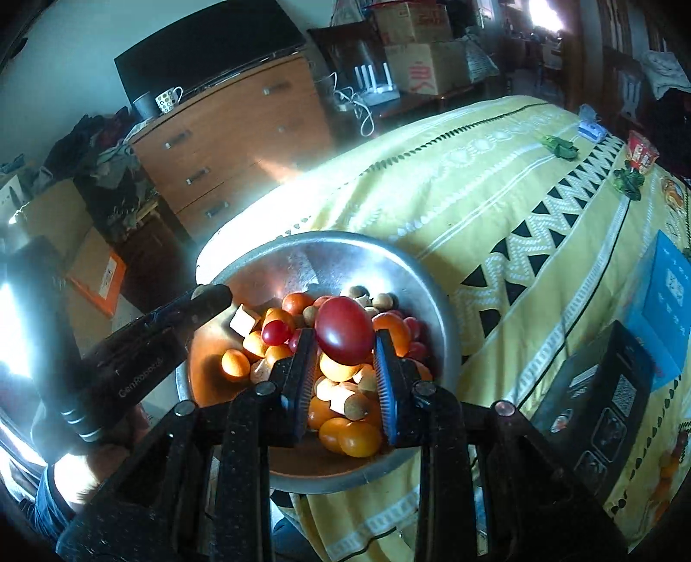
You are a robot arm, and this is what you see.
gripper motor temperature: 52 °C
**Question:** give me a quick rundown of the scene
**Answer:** A cluttered room seen from a gripper camera, with a bed or table under a yellow patterned cloth and a metal bowl of mixed round fruit-like items in front. A glossy dark red one is between the gripper's jaws. Behind are a wooden chest of drawers with a black screen on top, a white router and some cardboard boxes.

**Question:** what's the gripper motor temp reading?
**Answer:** 52 °C

**Question:** In this picture, how far from the camera is the surface at <248, 333>, in centimeters? Roughly is fine.
**Answer:** 29 centimeters

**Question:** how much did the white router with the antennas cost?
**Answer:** The photo doesn't show what the router cost, so I can't tell.

**Question:** depth check: the surface at <343, 143> beyond the glossy red tomato-like fruit at <344, 330>?
**Answer:** yes

**Question:** The fruit-filled metal bowl at <436, 302> is how far from the camera, in centimeters? Roughly is fine.
**Answer:** 25 centimeters

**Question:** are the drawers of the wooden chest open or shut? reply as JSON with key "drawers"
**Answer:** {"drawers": "shut"}

**Question:** Estimate how far from the lens the surface at <505, 99> is. [centimeters] Roughly is fine.
**Answer:** 71 centimeters

